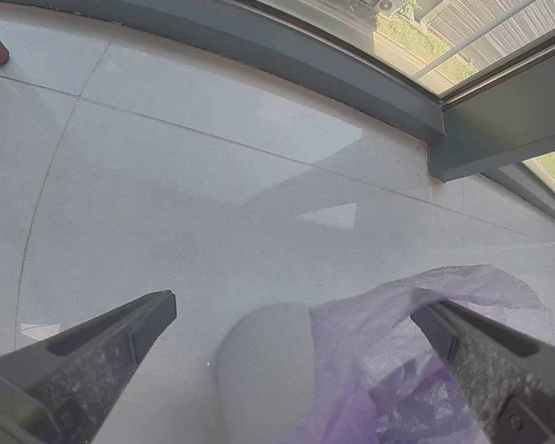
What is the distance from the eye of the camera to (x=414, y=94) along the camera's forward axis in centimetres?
41.6

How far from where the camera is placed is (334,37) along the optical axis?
0.35 metres

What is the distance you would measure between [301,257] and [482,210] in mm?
550

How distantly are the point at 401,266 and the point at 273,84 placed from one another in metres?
0.39

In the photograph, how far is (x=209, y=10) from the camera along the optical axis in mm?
282

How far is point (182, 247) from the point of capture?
30.9 cm

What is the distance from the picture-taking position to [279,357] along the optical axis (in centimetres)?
34.9

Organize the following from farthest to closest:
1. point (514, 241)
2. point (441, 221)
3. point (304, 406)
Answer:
1. point (514, 241)
2. point (441, 221)
3. point (304, 406)

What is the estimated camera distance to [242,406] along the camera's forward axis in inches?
12.87

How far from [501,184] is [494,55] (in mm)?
478

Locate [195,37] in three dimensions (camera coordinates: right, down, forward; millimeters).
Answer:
(-125, -266, 302)

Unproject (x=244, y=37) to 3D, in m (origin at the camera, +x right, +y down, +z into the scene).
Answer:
(-0.049, -0.260, 0.301)

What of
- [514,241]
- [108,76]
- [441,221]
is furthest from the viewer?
[514,241]

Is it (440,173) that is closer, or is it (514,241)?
(440,173)

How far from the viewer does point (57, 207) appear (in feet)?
0.83

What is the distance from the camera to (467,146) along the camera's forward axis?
0.39 m

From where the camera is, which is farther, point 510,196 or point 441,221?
point 510,196

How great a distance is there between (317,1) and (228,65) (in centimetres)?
17.9

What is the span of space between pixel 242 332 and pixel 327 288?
138 mm

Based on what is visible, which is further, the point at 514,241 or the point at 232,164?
the point at 514,241

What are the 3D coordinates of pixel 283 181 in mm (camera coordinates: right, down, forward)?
(8, -58, 362)

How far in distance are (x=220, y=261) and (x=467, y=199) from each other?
585mm

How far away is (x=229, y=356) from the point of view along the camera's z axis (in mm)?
323
